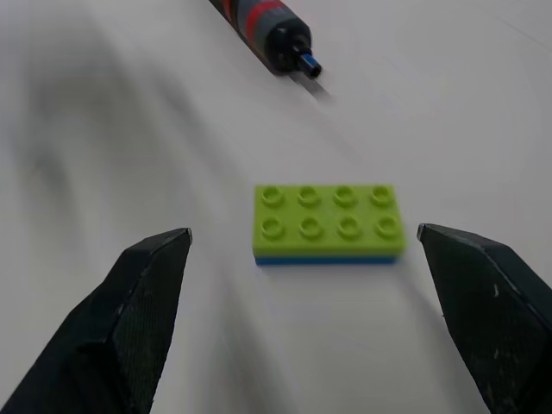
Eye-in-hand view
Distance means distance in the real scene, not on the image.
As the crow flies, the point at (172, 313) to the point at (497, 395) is 7.3 centimeters.
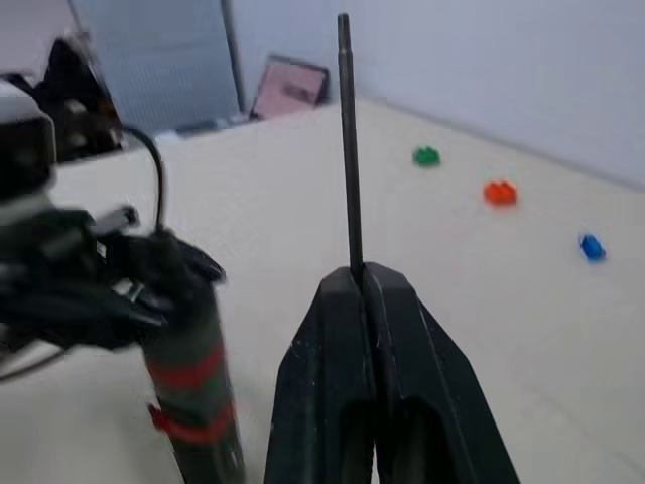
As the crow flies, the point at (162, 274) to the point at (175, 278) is 0.5 centimeters.
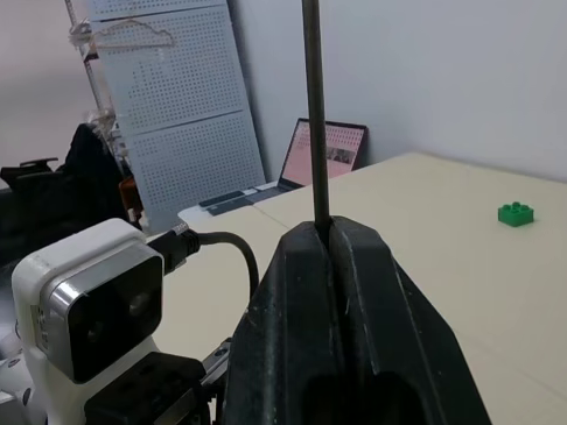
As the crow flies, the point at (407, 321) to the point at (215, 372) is 14.8 centimeters.
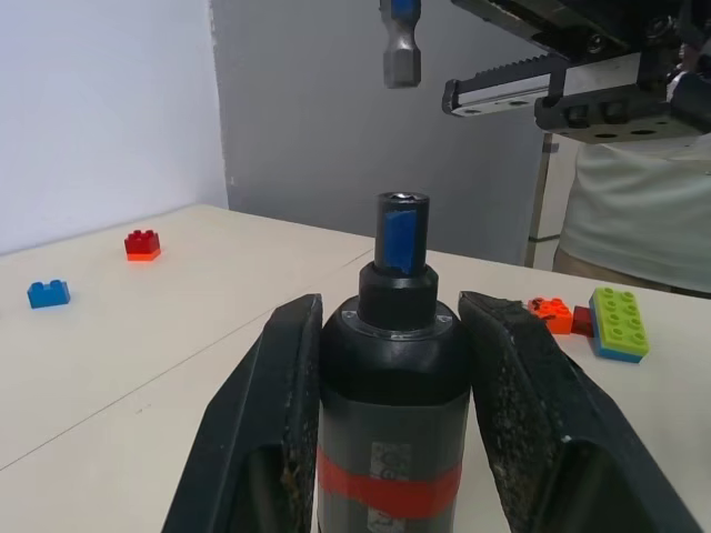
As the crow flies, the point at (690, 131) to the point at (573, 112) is 3.1 centimeters.
